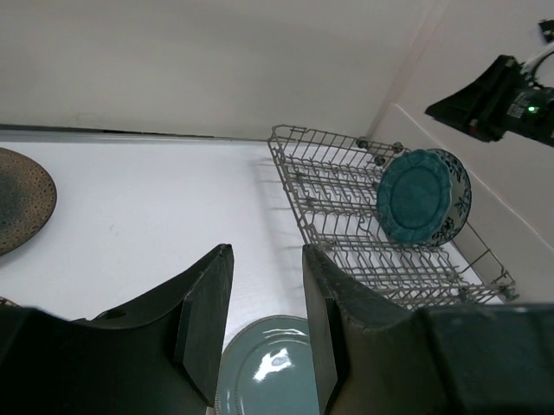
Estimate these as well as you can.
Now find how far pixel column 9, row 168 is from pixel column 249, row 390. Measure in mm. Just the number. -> 493
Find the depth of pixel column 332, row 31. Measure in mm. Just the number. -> 770
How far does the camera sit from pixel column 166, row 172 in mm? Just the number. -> 662
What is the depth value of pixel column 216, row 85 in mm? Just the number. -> 736
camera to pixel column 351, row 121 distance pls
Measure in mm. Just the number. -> 1018
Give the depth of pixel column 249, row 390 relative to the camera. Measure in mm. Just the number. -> 430
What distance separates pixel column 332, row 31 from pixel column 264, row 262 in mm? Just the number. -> 552
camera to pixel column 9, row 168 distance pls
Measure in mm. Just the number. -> 522
